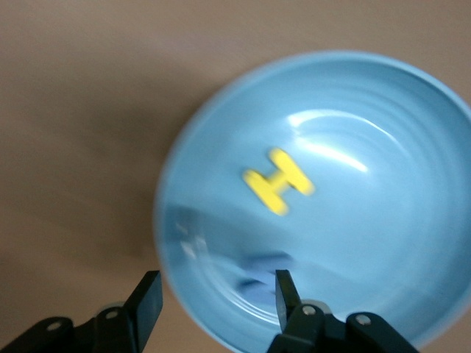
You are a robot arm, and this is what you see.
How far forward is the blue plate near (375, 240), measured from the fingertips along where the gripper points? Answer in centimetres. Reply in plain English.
The along-axis distance from the fingertips to the blue plate near (375, 240) works out to 2.2 centimetres.
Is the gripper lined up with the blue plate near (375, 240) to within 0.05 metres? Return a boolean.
false
